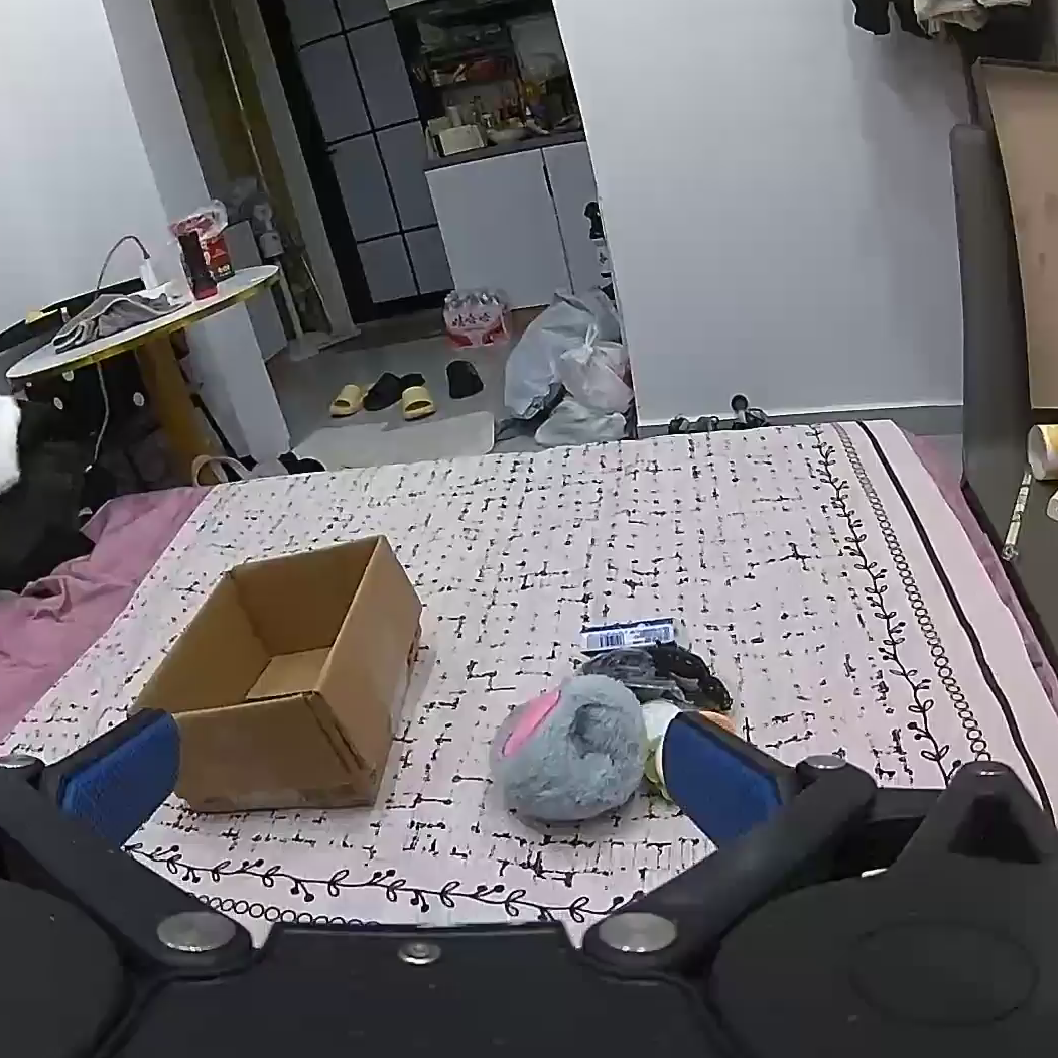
The fluffy blue cloth at pixel (578, 763) stays put while the cardboard box at pixel (287, 672) is moved to it. Is that move closer to the camera or farther from the camera? closer
Given that the fluffy blue cloth at pixel (578, 763) won't move, must the cardboard box at pixel (287, 672) go left or right to reach it? right
Is the fluffy blue cloth at pixel (578, 763) too wide to fit between gripper fingers that open to 0.2 m? no
